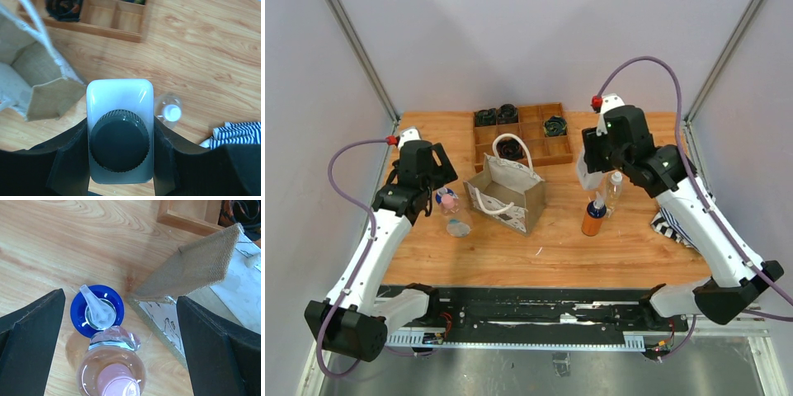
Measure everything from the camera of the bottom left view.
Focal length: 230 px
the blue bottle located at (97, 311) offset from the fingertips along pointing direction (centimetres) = 1.1
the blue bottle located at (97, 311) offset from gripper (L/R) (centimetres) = left by 1.9
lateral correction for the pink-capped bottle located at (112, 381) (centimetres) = left by 0.4
